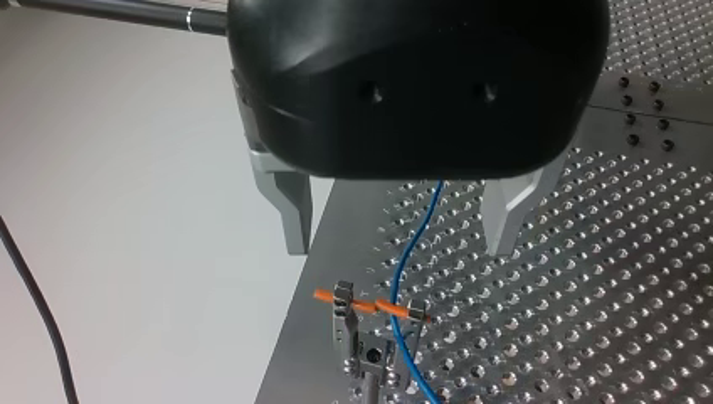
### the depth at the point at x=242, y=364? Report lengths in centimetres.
33.2 cm

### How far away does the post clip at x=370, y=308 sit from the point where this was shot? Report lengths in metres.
0.176 m

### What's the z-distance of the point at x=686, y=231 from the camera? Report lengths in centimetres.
40.6 cm

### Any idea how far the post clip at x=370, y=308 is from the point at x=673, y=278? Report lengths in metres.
0.303 m

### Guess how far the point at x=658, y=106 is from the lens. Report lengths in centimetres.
50.1 cm

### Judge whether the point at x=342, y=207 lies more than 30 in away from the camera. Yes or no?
no

